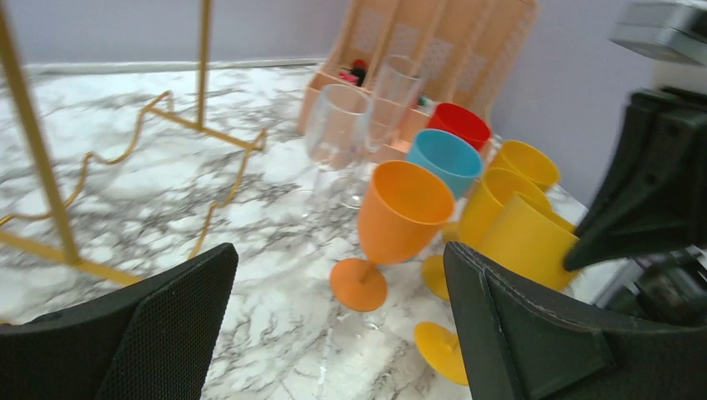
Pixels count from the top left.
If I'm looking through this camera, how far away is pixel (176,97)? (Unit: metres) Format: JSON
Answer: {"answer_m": 0.586}
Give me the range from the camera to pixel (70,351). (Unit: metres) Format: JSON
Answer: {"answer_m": 0.062}
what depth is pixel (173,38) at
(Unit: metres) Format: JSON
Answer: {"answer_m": 0.635}
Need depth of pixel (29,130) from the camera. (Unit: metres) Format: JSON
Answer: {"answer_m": 0.216}
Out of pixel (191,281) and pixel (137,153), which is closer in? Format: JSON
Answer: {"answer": "pixel (191,281)"}
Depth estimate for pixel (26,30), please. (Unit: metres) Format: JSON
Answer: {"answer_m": 0.513}
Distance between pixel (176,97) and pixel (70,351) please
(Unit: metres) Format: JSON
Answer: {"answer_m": 0.613}
